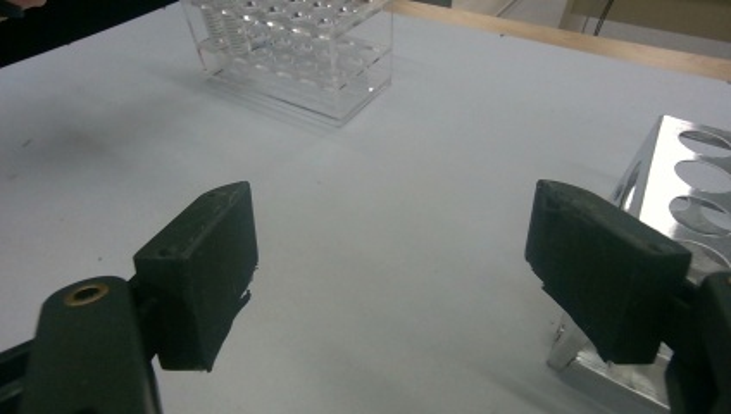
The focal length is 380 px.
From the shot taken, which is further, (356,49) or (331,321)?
(356,49)

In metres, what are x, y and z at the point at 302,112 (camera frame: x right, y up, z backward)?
(-0.051, 0.077, -0.308)

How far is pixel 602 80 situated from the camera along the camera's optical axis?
332mm

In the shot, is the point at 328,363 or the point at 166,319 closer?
the point at 166,319

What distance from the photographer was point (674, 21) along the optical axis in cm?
117.2

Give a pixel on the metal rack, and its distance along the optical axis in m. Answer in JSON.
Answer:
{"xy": [681, 188], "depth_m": 0.136}

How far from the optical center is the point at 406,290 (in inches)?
7.64

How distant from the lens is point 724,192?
0.135m

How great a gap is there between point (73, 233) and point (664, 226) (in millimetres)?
293

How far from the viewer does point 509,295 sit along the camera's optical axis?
19.0cm

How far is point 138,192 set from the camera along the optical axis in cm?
24.7

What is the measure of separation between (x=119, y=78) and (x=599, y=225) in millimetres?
415

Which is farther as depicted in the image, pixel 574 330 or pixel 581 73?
pixel 581 73

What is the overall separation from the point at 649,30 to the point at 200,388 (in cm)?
164.1

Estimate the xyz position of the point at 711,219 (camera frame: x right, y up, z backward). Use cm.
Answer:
(12.0, -0.5, -13.0)

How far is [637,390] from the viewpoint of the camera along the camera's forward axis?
0.148m

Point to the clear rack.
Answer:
(293,52)

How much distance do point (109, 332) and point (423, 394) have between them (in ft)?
0.445

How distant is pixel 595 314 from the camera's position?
7.7 cm
